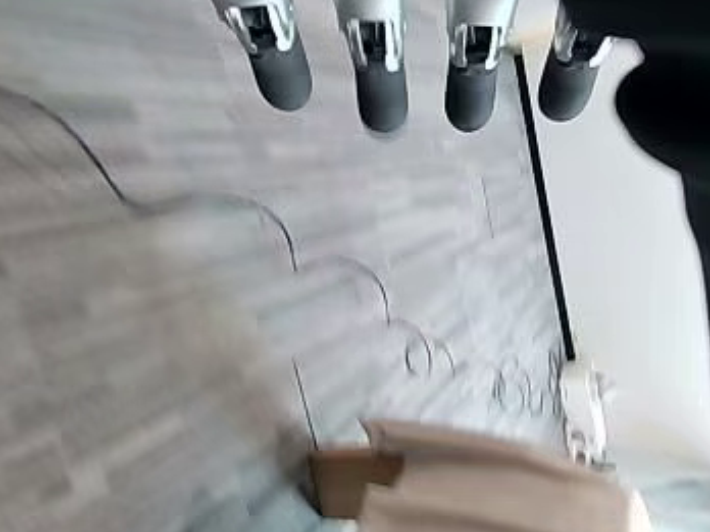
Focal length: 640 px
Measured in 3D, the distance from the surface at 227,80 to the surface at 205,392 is 47 centimetres.
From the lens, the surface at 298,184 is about 114 centimetres away.
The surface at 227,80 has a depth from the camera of 102 centimetres.
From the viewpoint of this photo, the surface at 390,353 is 133 centimetres away.
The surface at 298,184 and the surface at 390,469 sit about 51 centimetres from each other.
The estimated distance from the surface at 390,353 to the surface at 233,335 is 44 centimetres.
